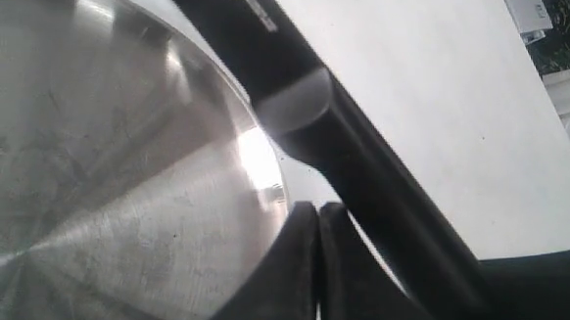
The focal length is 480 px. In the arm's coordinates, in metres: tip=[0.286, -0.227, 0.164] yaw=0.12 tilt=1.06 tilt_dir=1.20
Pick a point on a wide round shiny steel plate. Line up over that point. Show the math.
Wide round shiny steel plate: pixel (142, 196)
Spot straight below the gripper: (318, 236)
Gap right in the picture ≈ 0.006 m (as if seen from straight overhead; perspective puts the point's pixel left of the landing spot)
Gap up in the picture ≈ 0.050 m
Picture right, in the arm's axes = (cos(yaw), sin(yaw)) = (cos(0.12), sin(0.12)) = (0.993, 0.120)
Picture up, in the arm's axes = (-sin(yaw), cos(yaw)) = (-0.120, 0.993)
Move = gap right · picture right + gap up · picture up = 0.006 · (0.993, 0.120) + 0.050 · (-0.120, 0.993) = (0.000, 0.050) m
New position = tip + move = (0.286, -0.227) + (0.000, 0.050) = (0.286, -0.177) m
Length of the move = √(0.000² + 0.050²) = 0.050 m
Already lined up (within 0.02 m)? 0.050 ≥ 0.02, so no
